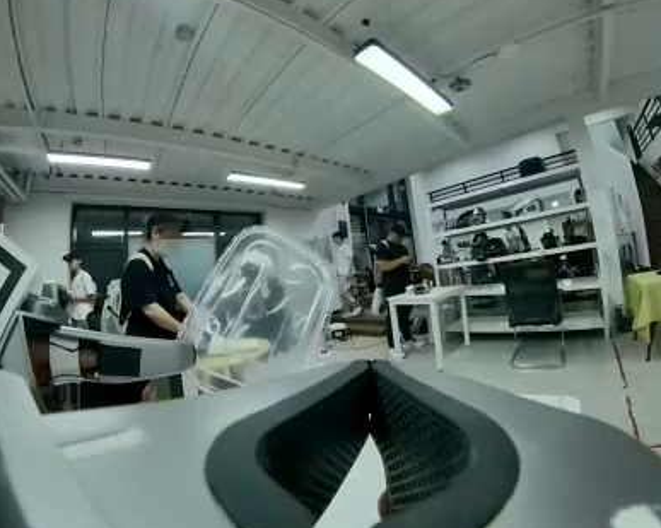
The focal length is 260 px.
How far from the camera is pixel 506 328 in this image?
97.63 inches

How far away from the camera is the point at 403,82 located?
168.9 centimetres

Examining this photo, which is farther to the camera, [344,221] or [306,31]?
[344,221]

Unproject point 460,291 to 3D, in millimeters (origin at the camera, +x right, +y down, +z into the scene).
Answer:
(1456, 333, 2674)

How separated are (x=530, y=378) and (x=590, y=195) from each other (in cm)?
209.6

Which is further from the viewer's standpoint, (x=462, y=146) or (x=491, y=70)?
(x=462, y=146)

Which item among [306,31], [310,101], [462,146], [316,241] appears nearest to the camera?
[306,31]

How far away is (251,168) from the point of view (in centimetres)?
403.5

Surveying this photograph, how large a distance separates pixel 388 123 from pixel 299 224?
3127 millimetres

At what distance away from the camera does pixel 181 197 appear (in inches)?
177.20

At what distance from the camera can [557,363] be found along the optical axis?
1.71 metres

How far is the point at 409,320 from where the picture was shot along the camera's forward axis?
3098mm

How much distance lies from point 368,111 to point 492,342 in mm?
3144

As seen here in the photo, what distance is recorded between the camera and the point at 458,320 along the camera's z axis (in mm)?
3359

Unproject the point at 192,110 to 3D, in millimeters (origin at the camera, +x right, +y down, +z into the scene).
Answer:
(-1532, -1578, 2373)

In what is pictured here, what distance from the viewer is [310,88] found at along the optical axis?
88.04 inches

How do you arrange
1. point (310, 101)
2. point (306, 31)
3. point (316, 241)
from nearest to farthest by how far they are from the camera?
1. point (306, 31)
2. point (310, 101)
3. point (316, 241)

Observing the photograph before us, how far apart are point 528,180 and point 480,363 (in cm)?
202.6

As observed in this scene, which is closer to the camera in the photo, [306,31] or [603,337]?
[306,31]

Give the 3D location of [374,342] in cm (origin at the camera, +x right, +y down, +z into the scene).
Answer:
(62.5, 115.8, 367.0)

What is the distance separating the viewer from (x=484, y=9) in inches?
45.95

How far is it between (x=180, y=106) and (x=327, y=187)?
3.15m

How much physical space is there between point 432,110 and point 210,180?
12.604ft
